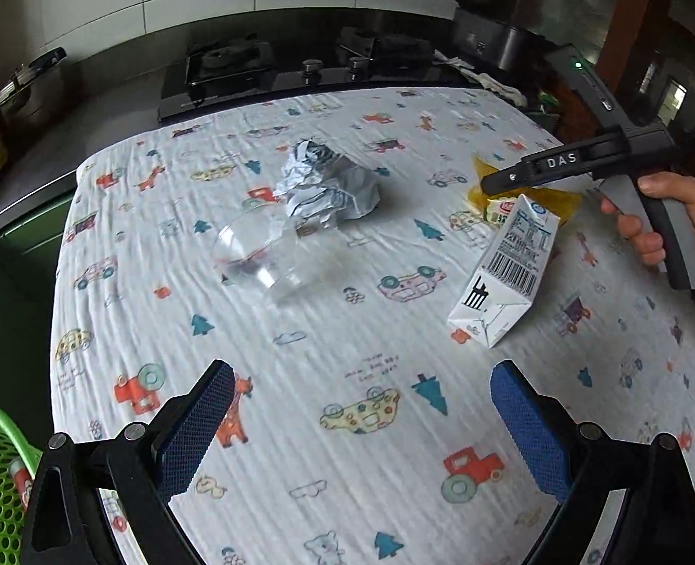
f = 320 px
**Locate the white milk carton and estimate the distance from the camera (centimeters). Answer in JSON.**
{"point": [511, 270], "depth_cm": 17.9}

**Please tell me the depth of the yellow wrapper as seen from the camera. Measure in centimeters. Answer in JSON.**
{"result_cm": 23.5}

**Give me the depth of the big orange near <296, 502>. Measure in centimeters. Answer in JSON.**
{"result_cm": null}

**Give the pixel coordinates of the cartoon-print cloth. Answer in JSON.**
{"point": [360, 457]}

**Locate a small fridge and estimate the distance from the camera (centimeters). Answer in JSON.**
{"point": null, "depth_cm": null}

